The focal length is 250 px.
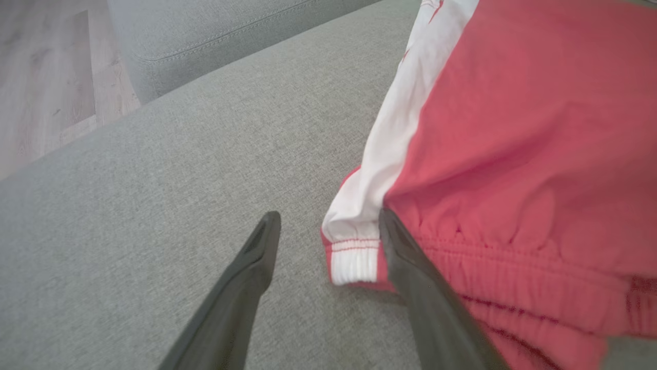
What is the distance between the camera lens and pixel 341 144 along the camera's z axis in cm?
16.3

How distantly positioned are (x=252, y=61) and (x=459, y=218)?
242 millimetres

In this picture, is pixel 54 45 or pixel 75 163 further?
pixel 54 45

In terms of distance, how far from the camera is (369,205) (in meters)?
0.10

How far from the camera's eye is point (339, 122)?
17.4 cm

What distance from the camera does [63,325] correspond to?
127 mm

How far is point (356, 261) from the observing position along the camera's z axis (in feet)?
0.33

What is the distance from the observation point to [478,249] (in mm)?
87

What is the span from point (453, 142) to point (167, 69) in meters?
0.41

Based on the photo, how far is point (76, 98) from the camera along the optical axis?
921 millimetres

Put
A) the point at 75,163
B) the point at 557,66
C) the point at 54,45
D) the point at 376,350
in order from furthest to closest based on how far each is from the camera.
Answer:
the point at 54,45
the point at 75,163
the point at 557,66
the point at 376,350

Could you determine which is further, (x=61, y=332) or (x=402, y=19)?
(x=402, y=19)

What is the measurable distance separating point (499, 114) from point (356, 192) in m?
0.10

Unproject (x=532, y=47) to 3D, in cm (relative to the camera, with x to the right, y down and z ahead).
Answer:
(13.8, -10.1, 16.3)

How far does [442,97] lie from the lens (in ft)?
0.46

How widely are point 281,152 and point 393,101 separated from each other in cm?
7.7

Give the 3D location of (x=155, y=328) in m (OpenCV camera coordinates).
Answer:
(-0.086, 0.065, 0.120)
